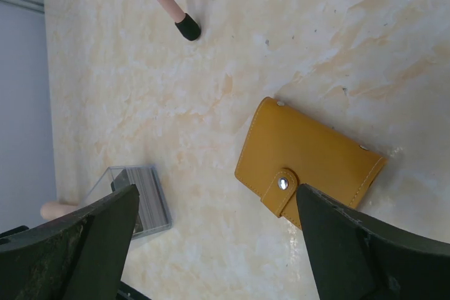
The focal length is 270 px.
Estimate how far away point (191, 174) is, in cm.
32.2
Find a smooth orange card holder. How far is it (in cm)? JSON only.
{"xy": [309, 162], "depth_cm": 19.9}
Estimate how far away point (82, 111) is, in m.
0.58
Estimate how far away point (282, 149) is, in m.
0.21
